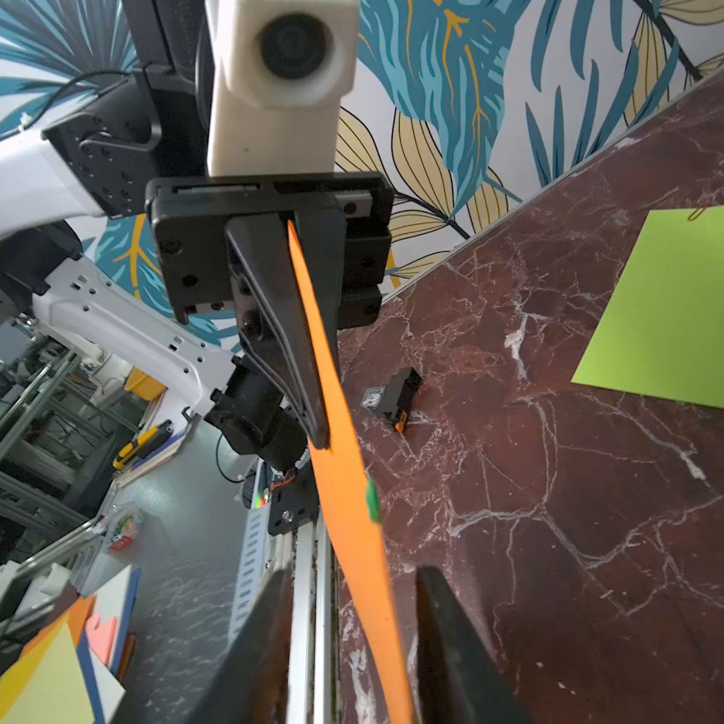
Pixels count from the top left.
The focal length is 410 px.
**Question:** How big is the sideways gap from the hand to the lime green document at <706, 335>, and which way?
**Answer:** Right: 0.28 m

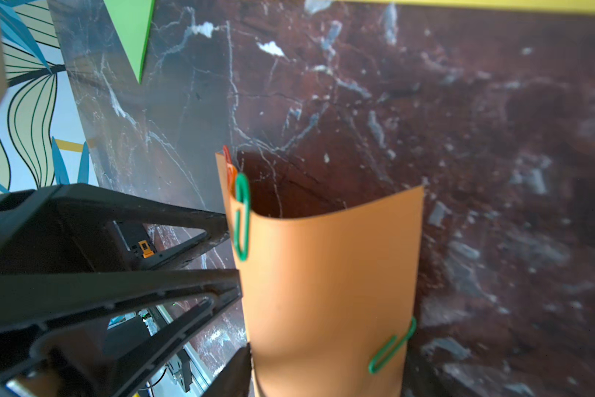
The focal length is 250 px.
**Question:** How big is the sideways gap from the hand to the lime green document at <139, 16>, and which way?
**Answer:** Left: 0.12 m

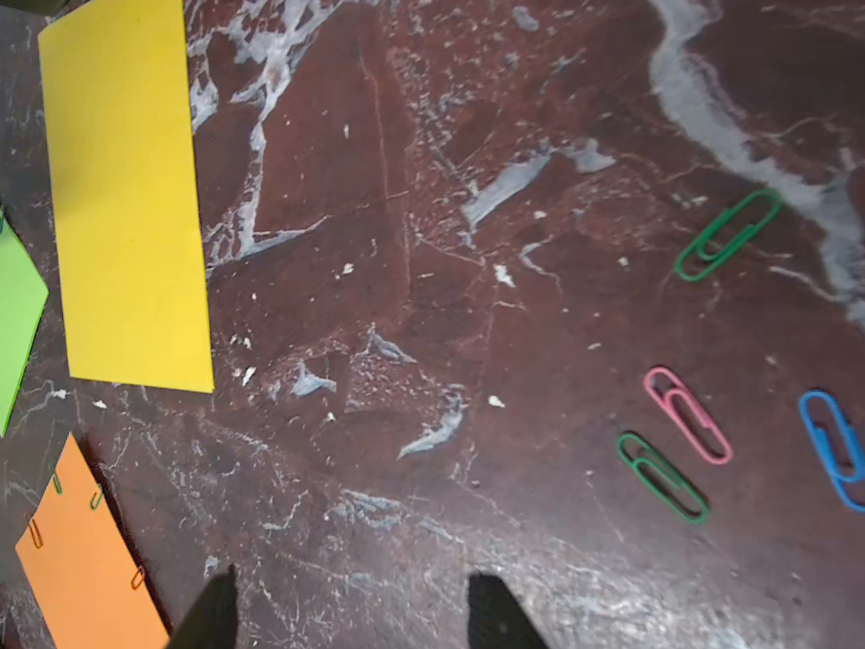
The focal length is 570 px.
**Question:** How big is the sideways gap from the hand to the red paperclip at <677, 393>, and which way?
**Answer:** Right: 0.09 m

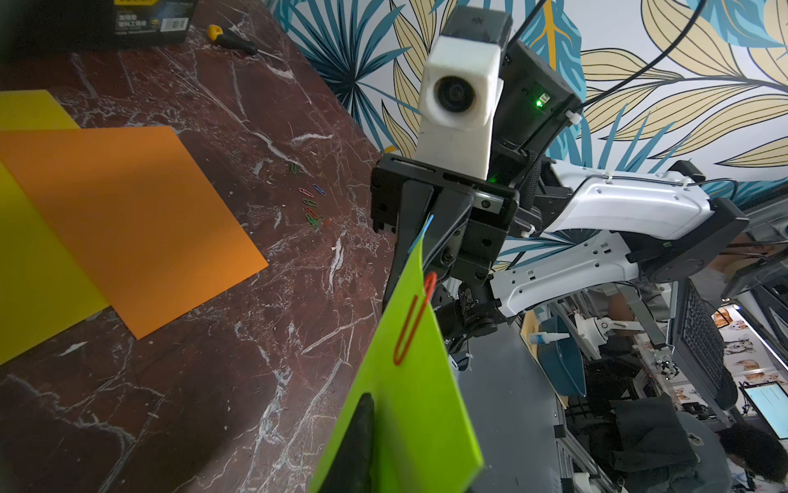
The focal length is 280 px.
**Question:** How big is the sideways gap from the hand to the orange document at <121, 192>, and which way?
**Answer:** Left: 0.29 m

